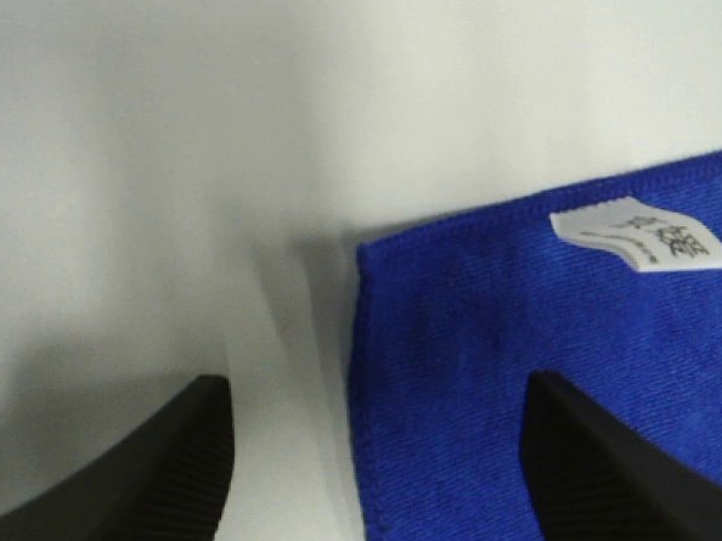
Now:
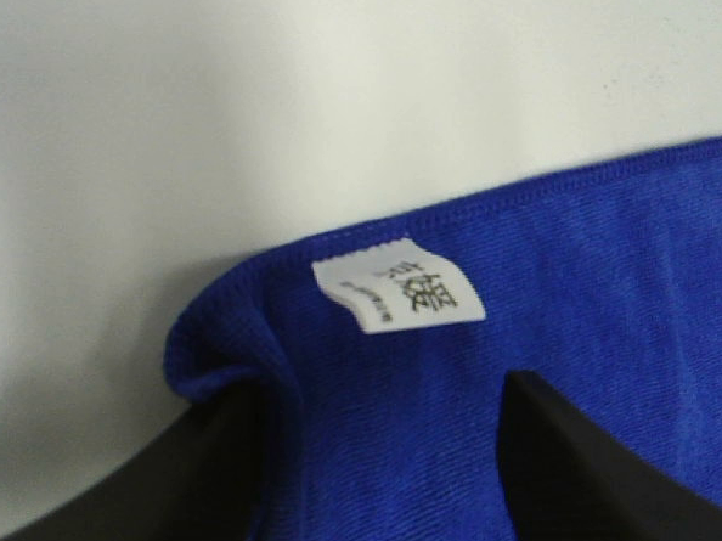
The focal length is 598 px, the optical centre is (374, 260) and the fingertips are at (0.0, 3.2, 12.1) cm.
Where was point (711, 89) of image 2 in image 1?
out of view
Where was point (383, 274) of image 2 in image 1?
[624, 225]
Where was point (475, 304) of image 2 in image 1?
out of view
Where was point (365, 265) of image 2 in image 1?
[599, 218]
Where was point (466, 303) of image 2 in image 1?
[715, 252]
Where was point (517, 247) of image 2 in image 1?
out of view
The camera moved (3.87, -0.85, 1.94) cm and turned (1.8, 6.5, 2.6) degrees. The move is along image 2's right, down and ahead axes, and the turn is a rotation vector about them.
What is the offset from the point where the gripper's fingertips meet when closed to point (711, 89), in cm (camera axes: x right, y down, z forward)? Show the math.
In image 1: out of view, so can't triangulate
Depth by eye ~ 18.3 cm
Right of the camera = (x - centre x) * depth / focal length = (711 - 374) * 18.3 / 598 = 10.3 cm
Down from the camera = (y - centre y) * depth / focal length = (89 - 260) * 18.3 / 598 = -5.2 cm
Offset = (right, down, depth) - fingertips = (10.3, -5.2, 18.3) - (0.0, 3.2, 12.1) = (10.3, -8.4, 6.2) cm
Would the fingertips close on that exact spot? no
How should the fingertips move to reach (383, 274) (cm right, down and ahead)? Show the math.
In image 1: (624, 225)
Lens distortion: small
Corrected for the turn = (624, 225) rotated by (-1.8, -6.5, -2.6) degrees = (546, 235)
Disparity in x = 546 - 383 = 163 px
Pixels from centre = 546 - 374 = 172 px
Depth = (focal length * move right - pixels from centre * move ahead) / disparity = (598 * 3.87 - 172 * 1.94) / 163 = (2314.26 - 333.68) / 163 = 1980.58 / 163 = 12.2 cm
Right of the camera = (x - centre x) * depth / focal length = (383 - 374) * 12.2 / 598 = 0.2 cm
Down from the camera = (y - centre y) * depth / focal length = (274 - 260) * 12.2 / 598 = 0.3 cm
Offset = (right, down, depth) - fingertips = (0.2, 0.3, 12.2) - (0.0, 3.2, 12.1) = (0.2, -2.9, 0.1) cm
Would the fingertips close on that exact spot? no
